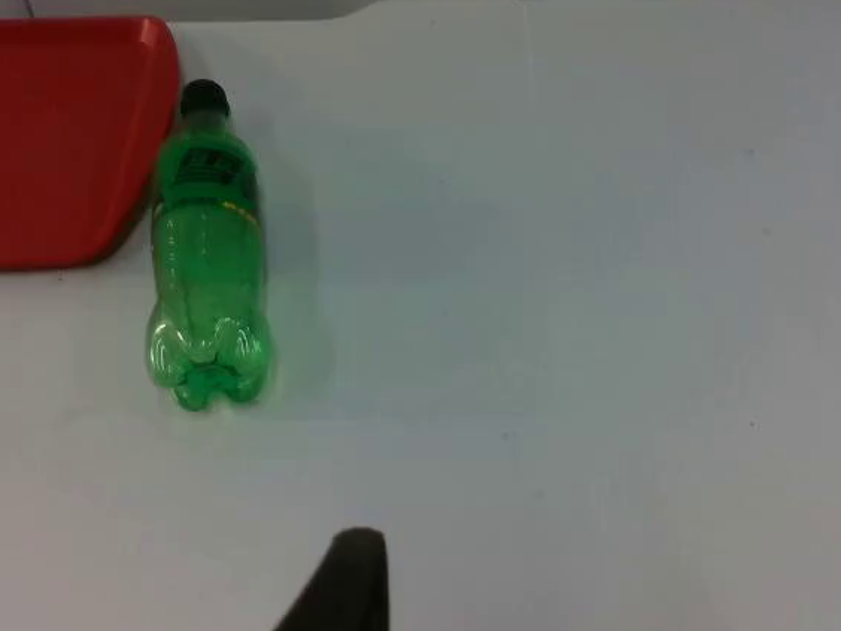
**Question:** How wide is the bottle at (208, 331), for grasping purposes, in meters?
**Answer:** 0.058 meters

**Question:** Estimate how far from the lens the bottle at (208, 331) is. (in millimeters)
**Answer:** 448 millimeters

